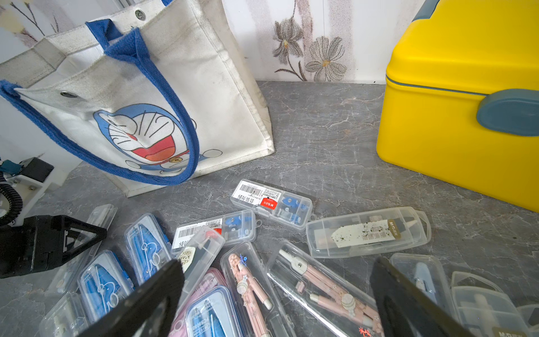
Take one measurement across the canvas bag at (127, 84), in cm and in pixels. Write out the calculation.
Actual span ≈ 27.8 cm
Endpoints: (103, 19), (165, 185)
Span in the image = √((165 − 103)² + (185 − 19)²) = 177 px
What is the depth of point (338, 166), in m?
0.30
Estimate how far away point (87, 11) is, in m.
0.54
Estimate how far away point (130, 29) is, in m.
0.34
